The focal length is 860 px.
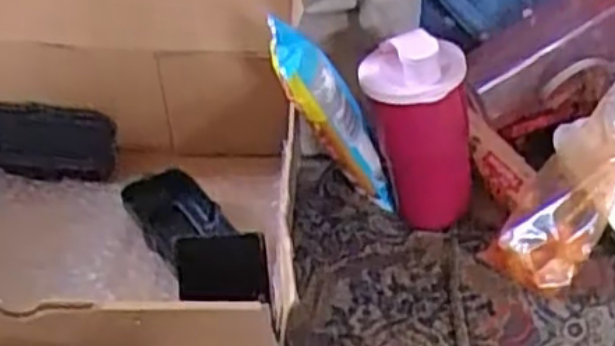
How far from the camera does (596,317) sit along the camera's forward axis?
0.58 meters

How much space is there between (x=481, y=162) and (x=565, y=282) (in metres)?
0.14

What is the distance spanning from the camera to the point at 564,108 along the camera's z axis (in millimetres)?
731

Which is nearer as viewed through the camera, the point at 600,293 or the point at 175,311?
the point at 175,311

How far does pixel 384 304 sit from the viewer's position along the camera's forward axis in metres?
0.61

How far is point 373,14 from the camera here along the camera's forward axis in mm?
701

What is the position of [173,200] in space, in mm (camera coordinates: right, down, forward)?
(-94, 20, 641)

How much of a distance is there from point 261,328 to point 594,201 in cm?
26.8

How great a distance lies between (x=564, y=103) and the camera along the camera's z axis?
0.73m

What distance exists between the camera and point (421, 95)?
0.60m

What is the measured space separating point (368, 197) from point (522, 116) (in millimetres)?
157

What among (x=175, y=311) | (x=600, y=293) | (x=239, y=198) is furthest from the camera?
(x=239, y=198)

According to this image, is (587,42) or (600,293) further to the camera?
(587,42)

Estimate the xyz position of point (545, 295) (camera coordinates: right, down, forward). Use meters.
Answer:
(0.169, 0.087, 0.592)

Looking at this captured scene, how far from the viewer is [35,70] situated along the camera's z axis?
687 mm

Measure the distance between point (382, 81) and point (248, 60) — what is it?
0.372 feet

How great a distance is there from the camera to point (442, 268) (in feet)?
2.09

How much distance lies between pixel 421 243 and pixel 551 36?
0.23m

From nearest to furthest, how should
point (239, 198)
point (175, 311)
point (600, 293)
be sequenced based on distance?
1. point (175, 311)
2. point (600, 293)
3. point (239, 198)

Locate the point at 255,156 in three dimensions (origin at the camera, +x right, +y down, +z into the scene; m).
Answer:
(-0.040, -0.013, 0.715)

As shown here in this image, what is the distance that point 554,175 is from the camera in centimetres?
63.0

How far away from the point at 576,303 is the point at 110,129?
0.38 m

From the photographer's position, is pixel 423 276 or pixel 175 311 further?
pixel 423 276
